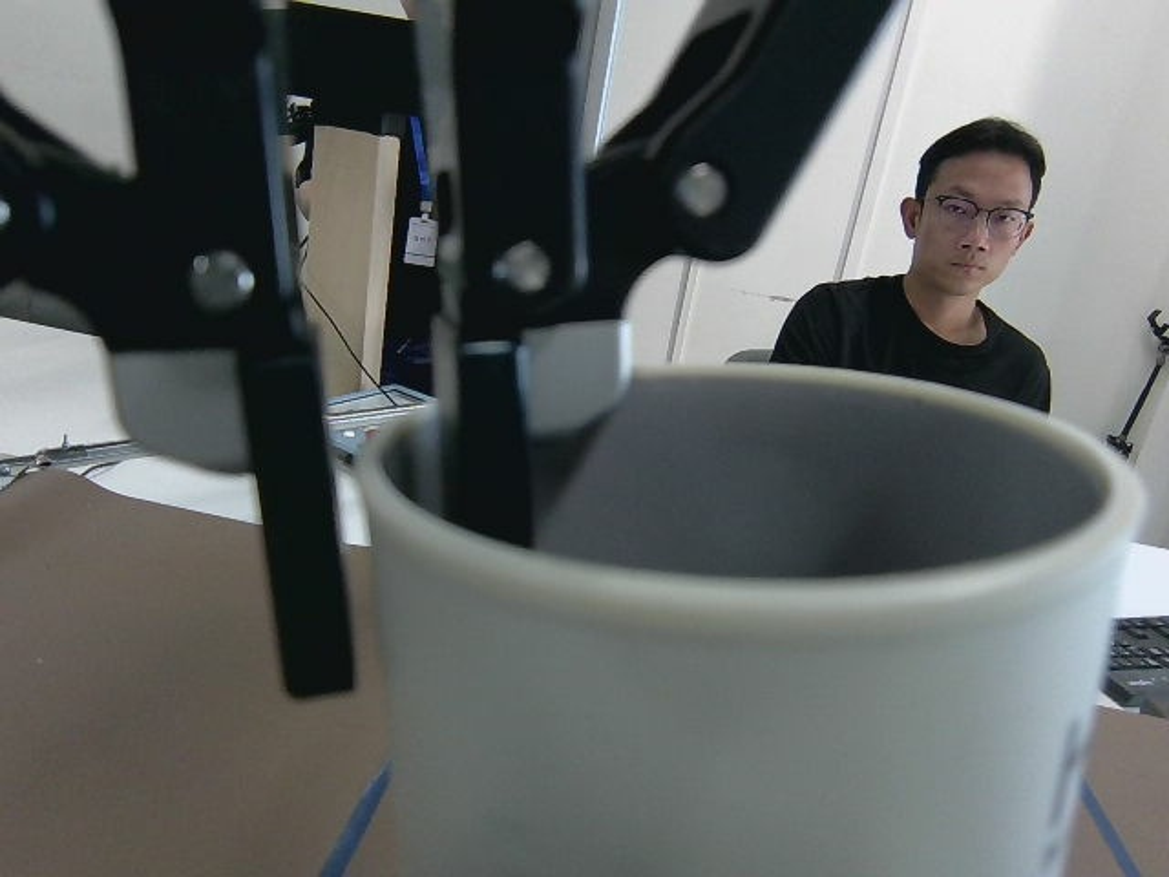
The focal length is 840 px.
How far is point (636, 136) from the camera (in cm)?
11.0
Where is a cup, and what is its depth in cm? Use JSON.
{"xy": [797, 631], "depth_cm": 7.5}
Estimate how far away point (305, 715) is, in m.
0.467
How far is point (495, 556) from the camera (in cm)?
8.3
